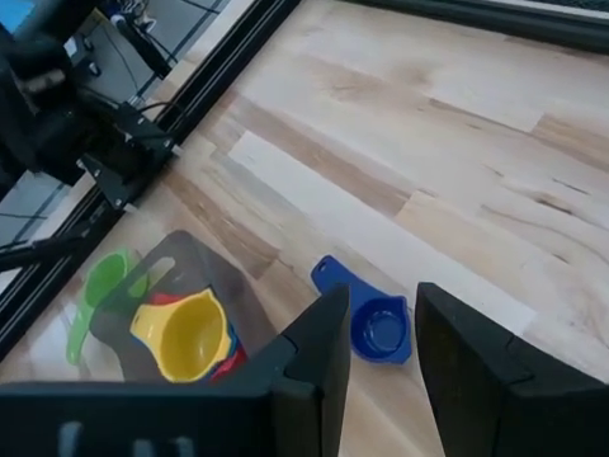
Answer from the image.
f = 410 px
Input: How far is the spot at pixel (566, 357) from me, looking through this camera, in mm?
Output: 263 mm
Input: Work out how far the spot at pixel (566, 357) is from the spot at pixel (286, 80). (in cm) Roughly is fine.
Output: 47 cm
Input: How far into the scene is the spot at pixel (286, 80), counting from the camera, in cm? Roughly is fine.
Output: 57 cm
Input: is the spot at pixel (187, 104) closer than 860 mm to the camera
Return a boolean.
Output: true
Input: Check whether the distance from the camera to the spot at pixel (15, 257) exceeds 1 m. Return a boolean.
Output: false
